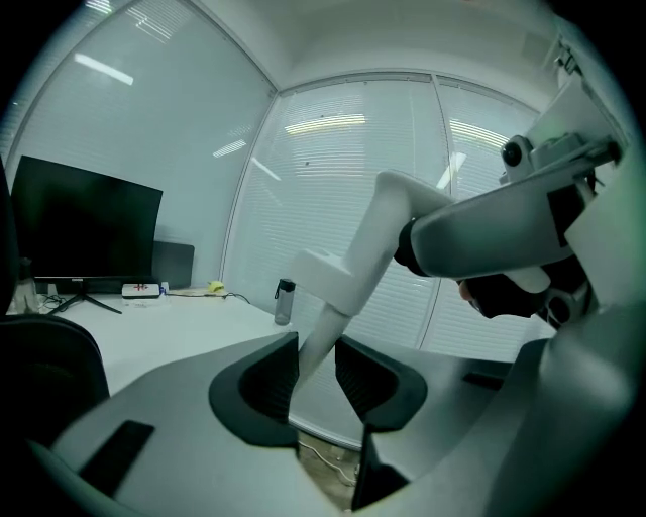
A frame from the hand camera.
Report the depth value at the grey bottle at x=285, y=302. 636 mm.
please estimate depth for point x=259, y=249 829 mm.
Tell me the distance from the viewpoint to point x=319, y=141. 715 mm.
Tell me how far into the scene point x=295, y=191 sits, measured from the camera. 754 mm.
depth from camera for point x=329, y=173 687 mm.
